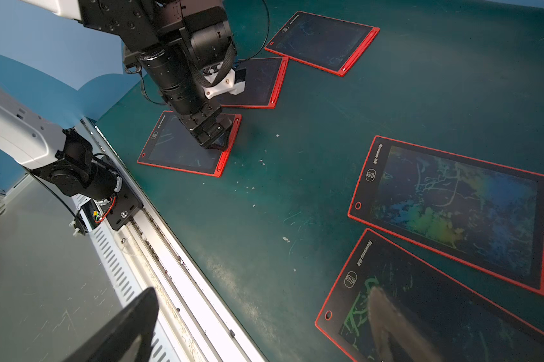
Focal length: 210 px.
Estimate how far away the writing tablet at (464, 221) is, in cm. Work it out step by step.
Physical size ≈ 14.6 cm
Edges: (451, 258), (487, 162)
Apparent size = √((487 - 451)² + (258 - 162)²) = 103 px
Distance from the camera = focal length · physical size / apparent size = 210 · 14.6 / 103 = 29.8 cm
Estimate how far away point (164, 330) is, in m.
0.33
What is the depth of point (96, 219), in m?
0.46
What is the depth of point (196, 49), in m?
0.28
